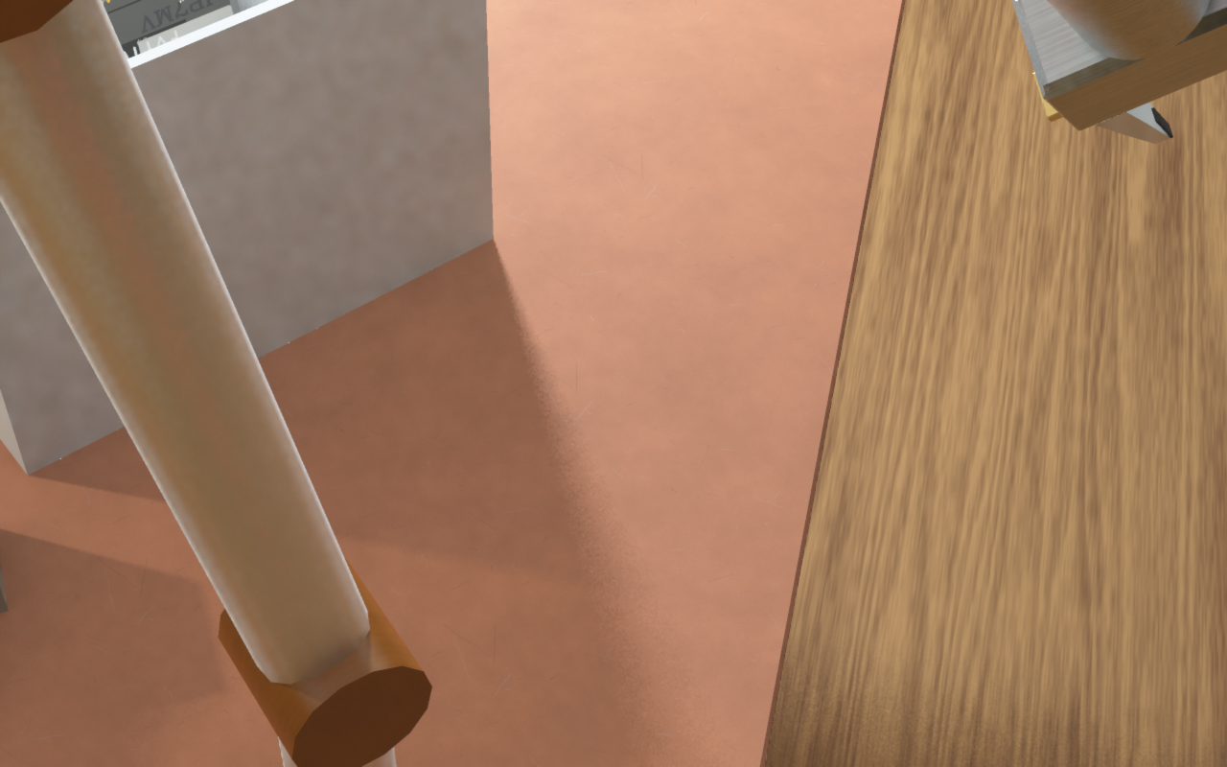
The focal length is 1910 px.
**Question:** Need depth of pixel column 98, row 393 from the camera.
**Answer:** 99.2cm.

**Question:** Estimate depth: pixel column 980, row 88.
**Answer:** 237.7cm.

**Question:** Give me the range from the camera to pixel column 993, row 530.
**Answer:** 190.4cm.

**Question:** Give the range difference of pixel column 684, row 57 relative to pixel column 193, row 572.
**Answer:** 29.0cm.

